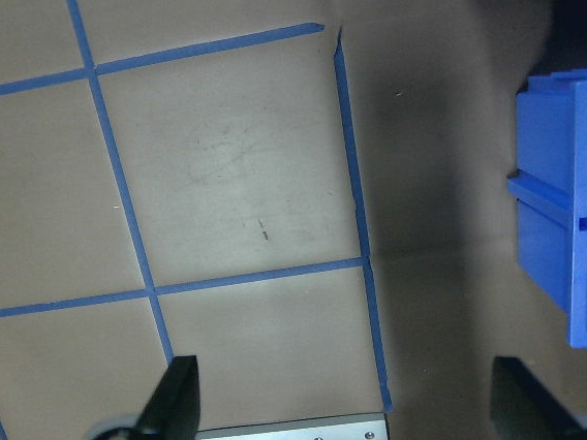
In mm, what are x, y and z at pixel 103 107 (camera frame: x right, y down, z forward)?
(-191, -113, 481)

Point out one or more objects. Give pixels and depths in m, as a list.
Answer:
- button box (572, 224): 0.346 m

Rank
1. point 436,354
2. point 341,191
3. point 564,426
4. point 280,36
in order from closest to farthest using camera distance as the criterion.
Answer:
point 564,426, point 280,36, point 341,191, point 436,354

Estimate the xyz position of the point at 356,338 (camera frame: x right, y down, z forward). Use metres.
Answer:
(0.070, 0.133, 0.537)

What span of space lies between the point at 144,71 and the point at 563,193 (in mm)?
392

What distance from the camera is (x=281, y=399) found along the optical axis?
568 mm

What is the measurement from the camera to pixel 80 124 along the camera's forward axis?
0.487m

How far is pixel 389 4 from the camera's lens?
1.427 ft

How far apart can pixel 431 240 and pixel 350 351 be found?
157 millimetres

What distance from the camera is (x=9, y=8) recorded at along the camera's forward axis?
1.504 ft

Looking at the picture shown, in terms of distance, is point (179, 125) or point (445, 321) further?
point (445, 321)

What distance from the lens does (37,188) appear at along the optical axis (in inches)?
20.12

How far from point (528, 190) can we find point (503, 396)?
1.102ft

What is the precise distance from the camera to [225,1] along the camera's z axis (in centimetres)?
44.4

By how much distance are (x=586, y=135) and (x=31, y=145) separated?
0.504 metres

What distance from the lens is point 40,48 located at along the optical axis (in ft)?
1.534

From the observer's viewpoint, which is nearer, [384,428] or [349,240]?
[349,240]

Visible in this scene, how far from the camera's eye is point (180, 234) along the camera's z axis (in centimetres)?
51.6
